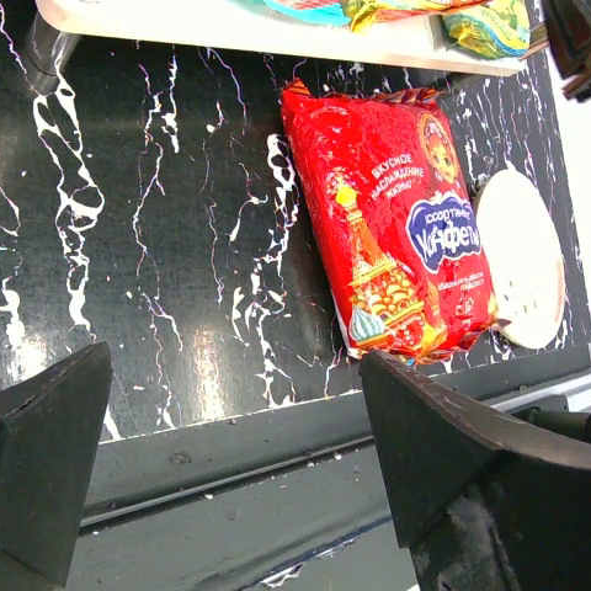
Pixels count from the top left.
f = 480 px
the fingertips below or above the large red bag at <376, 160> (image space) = Below.
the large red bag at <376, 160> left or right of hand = Right.
